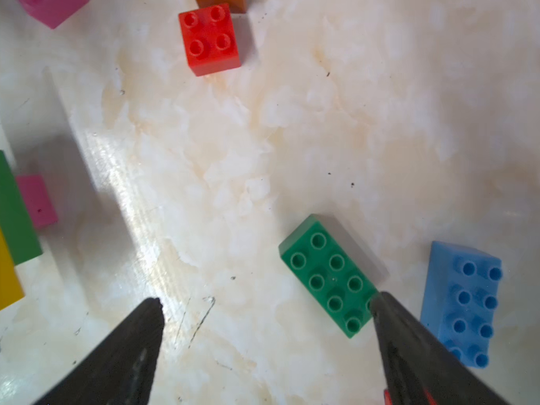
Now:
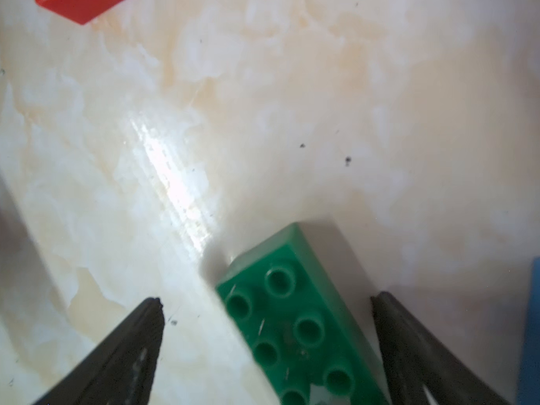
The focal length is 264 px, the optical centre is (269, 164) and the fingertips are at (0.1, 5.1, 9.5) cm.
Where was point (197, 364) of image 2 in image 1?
[246, 305]
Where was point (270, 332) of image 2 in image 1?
[313, 272]
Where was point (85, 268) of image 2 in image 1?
[168, 239]
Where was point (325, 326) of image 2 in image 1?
[344, 260]
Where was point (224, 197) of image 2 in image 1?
[279, 198]
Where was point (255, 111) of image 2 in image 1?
[304, 150]
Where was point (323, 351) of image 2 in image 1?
[345, 272]
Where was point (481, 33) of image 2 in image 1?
[418, 133]
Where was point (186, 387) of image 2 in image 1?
[235, 322]
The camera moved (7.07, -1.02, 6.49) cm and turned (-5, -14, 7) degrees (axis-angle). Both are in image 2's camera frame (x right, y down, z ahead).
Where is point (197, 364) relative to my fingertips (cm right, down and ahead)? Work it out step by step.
In image 1: (246, 305)
Lens distortion: small
With the camera's turn undone = (246, 305) rotated by (5, 14, -7) degrees = (326, 276)
Shift in x = 326 - 197 = 129 px
Pixels from centre = 326 - 269 = 57 px
Depth = (focal length * move right - pixels from centre * move ahead) / shift = (264 * 7.07 - 57 * 6.49) / 129 = (1866.48 - 369.93) / 129 = 1496.55 / 129 = 11.6 cm
Right of the camera ~ -3.1 cm
Down from the camera ~ 8.2 cm
Offset = (right, down, depth) - fingertips = (-3.1, 8.2, 11.6) - (0.1, 5.1, 9.5) = (-3.2, 3.1, 2.1) cm
Between the fingers? no
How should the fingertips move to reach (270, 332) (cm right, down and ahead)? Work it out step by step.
In image 1: (313, 272)
Lens distortion: small
With the camera's turn undone = (313, 272) rotated by (5, 14, -7) degrees = (393, 243)
Shift in x = 393 - 270 = 123 px
Pixels from centre = 393 - 269 = 124 px
Depth = (focal length * move right - pixels from centre * move ahead) / shift = (264 * 7.07 - 124 * 6.49) / 123 = (1866.48 - 804.76) / 123 = 1061.72 / 123 = 8.6 cm
Right of the camera ~ 0.0 cm
Down from the camera ~ 5.1 cm
Offset = (right, down, depth) - fingertips = (0.0, 5.1, 8.6) - (0.1, 5.1, 9.5) = (-0.1, 0.0, -0.9) cm
Between the fingers? yes
